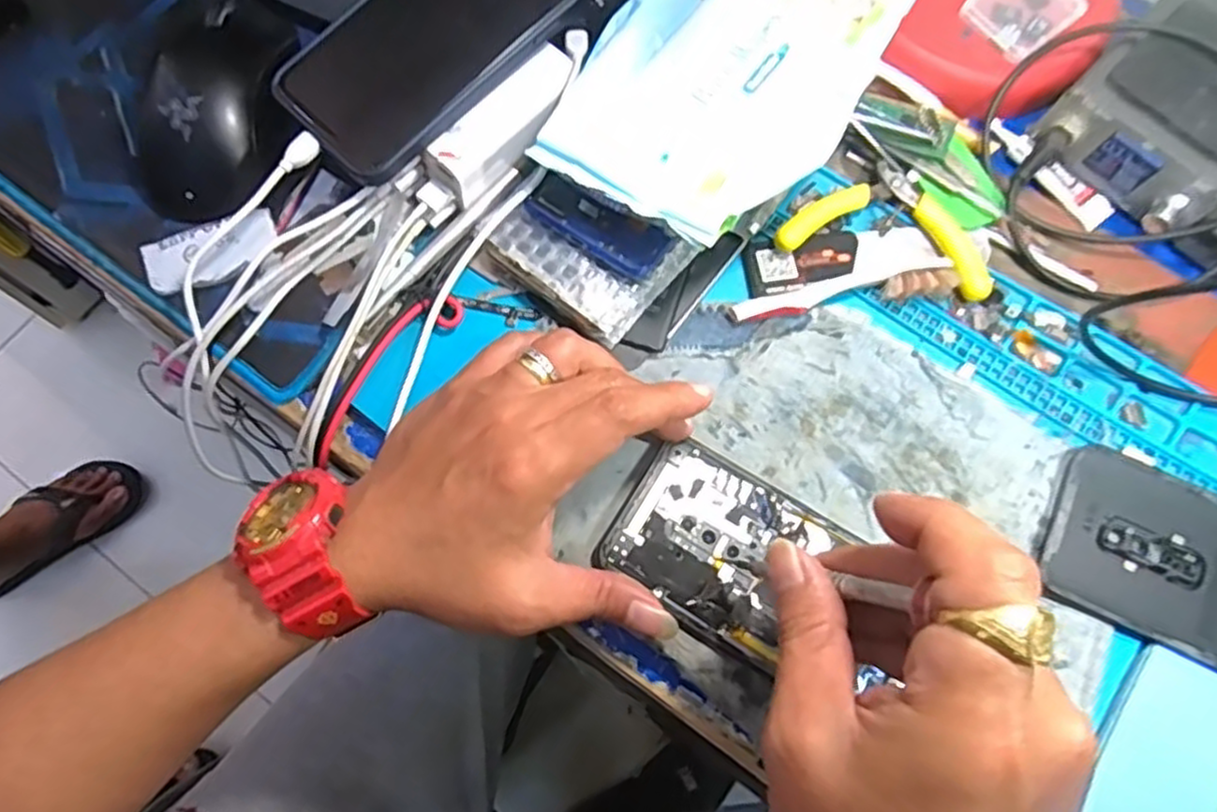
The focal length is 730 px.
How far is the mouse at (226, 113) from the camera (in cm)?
38.4
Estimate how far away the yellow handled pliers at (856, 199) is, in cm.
36.1
